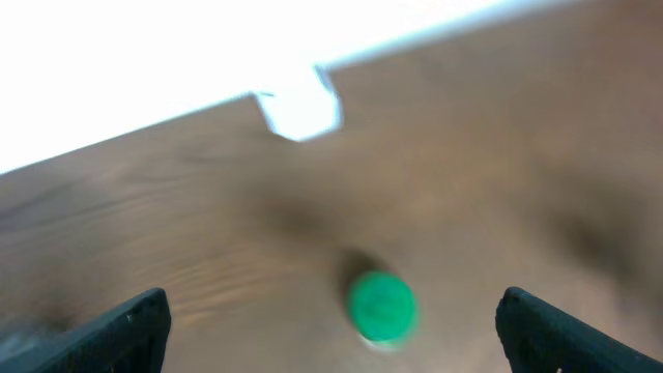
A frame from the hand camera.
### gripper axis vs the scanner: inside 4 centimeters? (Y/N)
N

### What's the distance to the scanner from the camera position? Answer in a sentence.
The camera is separated from the scanner by 50.0 centimeters.

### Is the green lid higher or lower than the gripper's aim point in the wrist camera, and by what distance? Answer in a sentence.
In the wrist camera image, the vertical offset of the green lid from the gripper's pointing line is 21.3 centimeters down.

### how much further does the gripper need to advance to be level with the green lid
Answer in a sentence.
To be level with the green lid, the gripper must still advance 20.7 centimeters.

